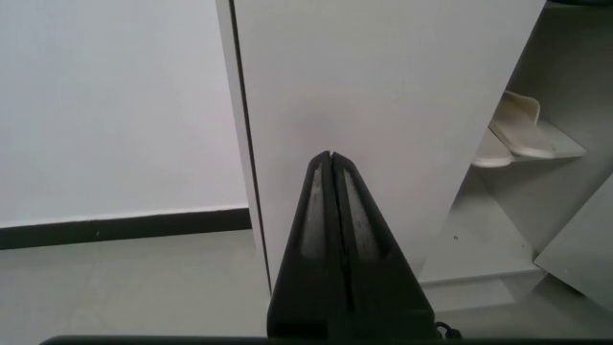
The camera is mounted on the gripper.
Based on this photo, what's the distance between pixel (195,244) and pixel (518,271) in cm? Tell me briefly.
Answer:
I'd say 67.1 cm.
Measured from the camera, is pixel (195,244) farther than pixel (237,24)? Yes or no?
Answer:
yes
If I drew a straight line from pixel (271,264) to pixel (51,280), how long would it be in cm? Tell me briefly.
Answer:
The distance is about 59.8 cm.
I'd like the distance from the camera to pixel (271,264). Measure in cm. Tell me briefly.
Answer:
Close to 41.2 cm.
